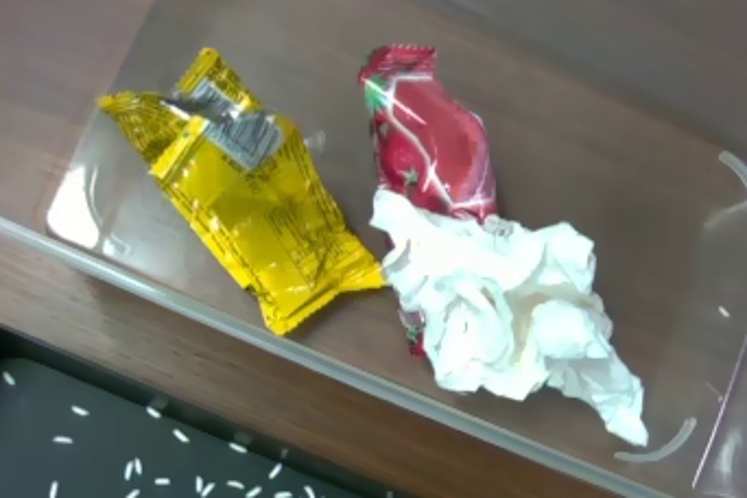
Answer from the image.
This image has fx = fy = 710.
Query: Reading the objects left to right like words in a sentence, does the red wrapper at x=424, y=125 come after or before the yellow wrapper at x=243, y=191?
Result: After
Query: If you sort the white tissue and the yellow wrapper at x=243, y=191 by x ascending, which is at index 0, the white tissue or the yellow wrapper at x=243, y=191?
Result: The yellow wrapper
